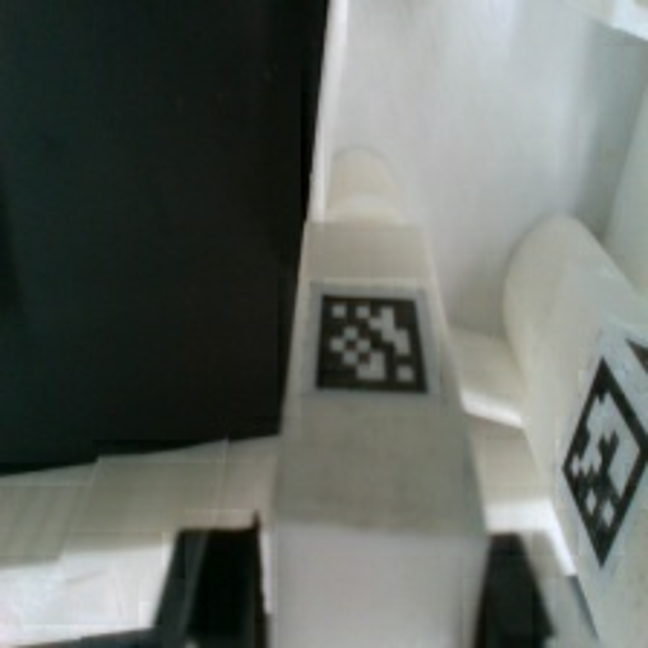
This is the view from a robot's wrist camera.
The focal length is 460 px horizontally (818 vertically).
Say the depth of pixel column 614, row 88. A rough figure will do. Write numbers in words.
fourteen centimetres
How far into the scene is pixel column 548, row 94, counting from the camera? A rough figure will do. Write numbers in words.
fourteen centimetres
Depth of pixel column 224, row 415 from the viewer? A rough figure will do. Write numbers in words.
seventeen centimetres
